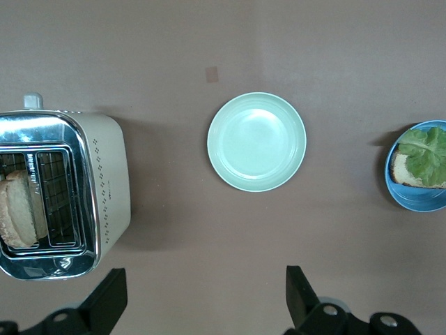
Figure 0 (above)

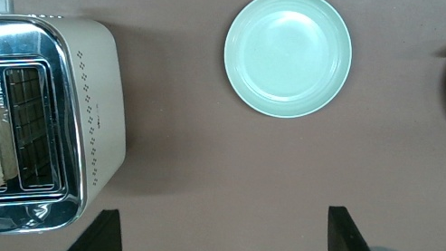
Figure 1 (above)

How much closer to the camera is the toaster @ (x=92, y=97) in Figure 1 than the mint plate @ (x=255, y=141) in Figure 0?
12.9 cm
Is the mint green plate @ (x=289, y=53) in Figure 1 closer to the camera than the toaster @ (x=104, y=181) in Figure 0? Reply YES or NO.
NO
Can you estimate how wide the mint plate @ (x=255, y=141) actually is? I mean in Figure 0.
~20.1 cm
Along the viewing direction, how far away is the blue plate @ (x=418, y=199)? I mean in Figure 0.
~59.8 cm
